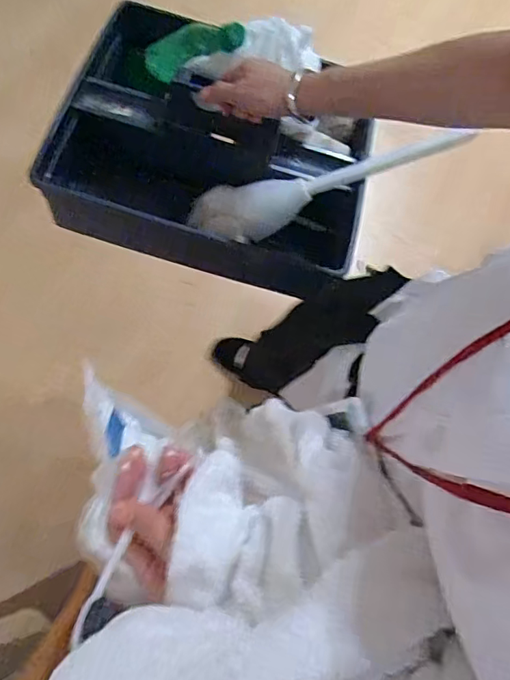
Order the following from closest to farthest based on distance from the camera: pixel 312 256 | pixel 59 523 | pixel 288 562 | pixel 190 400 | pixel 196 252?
pixel 288 562, pixel 196 252, pixel 312 256, pixel 59 523, pixel 190 400

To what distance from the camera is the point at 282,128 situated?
2.103 feet

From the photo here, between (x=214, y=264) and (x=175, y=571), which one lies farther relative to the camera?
(x=214, y=264)

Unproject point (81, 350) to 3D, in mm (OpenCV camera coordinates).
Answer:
(-435, 22, 1307)

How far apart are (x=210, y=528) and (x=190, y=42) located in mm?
581

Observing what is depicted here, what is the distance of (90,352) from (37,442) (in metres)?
0.240

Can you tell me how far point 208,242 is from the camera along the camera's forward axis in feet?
1.950

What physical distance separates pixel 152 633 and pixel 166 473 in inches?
4.85

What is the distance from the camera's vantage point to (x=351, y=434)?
1.315ft

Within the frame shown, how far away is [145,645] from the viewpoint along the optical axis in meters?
0.283

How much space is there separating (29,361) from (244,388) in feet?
1.761

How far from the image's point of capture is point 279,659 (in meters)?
0.232

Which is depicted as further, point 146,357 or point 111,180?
point 146,357

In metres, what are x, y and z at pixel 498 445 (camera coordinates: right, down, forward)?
(0.092, 0.038, 0.211)

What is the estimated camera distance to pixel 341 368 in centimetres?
48.4

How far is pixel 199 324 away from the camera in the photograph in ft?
4.466

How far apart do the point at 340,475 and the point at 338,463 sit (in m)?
0.013

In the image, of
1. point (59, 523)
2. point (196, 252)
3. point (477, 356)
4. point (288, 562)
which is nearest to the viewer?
point (477, 356)

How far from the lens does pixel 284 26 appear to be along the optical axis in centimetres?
58.7

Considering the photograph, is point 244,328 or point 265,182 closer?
point 265,182

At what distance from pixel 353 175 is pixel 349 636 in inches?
19.77

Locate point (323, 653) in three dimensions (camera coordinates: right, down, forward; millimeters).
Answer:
(27, 124, 233)

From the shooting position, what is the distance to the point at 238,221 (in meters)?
0.636
